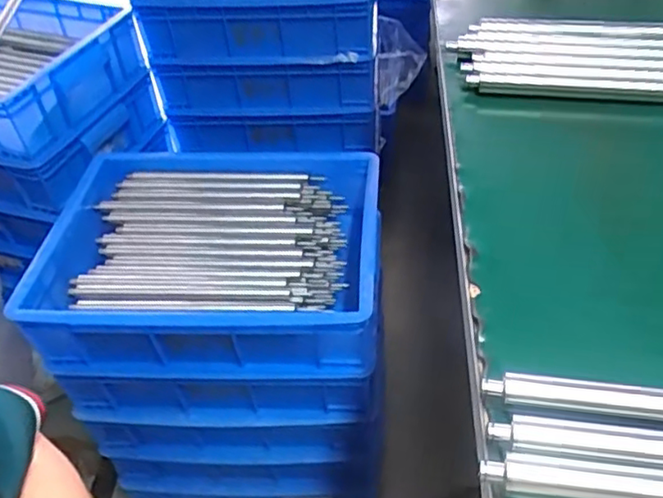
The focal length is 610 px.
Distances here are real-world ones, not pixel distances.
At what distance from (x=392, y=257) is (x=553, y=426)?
116.4 cm

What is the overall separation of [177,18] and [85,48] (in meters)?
0.152

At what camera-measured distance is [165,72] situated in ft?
3.396

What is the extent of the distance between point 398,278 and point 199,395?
758mm

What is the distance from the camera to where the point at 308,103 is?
108.0 centimetres

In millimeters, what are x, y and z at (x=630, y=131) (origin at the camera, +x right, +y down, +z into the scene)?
(259, -101, 516)

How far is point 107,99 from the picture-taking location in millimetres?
950

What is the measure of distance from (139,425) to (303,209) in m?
0.360

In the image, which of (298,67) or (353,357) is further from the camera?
(298,67)

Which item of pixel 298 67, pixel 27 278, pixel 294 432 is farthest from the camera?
pixel 298 67

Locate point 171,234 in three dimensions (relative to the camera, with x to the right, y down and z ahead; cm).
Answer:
(-20.3, -1.8, 79.9)

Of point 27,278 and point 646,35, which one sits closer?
point 646,35

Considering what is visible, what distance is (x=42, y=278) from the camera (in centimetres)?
73.4

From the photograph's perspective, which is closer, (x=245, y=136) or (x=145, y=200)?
(x=145, y=200)

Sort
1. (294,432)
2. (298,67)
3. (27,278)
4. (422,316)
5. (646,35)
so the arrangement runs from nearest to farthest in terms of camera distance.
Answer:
(646,35)
(27,278)
(294,432)
(298,67)
(422,316)

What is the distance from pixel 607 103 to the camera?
50.5 cm

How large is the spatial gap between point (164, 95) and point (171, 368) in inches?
20.66

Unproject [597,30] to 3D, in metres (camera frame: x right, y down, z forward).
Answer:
(0.244, -0.200, 0.548)

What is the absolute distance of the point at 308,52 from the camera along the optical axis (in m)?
1.021

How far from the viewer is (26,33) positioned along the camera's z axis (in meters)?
1.001

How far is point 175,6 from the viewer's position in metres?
0.953

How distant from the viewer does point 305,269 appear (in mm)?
752

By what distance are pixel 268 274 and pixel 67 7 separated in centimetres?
55.6
